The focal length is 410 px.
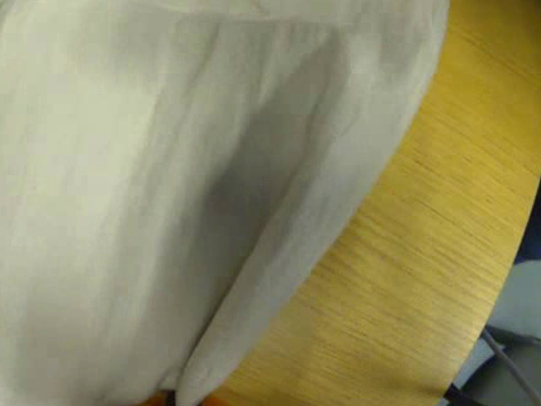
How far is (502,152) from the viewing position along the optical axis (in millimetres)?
155

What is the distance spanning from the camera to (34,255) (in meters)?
0.124

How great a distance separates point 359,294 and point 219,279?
0.166ft

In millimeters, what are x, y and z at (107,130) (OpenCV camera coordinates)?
(-56, -30, 131)

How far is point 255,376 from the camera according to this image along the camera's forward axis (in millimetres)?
133

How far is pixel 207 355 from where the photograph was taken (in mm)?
126

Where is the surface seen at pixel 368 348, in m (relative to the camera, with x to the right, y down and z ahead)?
(0.038, 0.059, 0.138)

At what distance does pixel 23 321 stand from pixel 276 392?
0.099 m

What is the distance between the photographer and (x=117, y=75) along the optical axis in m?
0.134

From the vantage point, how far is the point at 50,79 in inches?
5.12

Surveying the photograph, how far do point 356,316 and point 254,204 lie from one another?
5.9 cm

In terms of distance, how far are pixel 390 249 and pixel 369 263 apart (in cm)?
1.0

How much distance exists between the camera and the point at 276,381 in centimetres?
13.4

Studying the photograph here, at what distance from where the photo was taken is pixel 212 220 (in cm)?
13.3

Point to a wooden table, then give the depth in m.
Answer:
(455, 188), 0.149 m
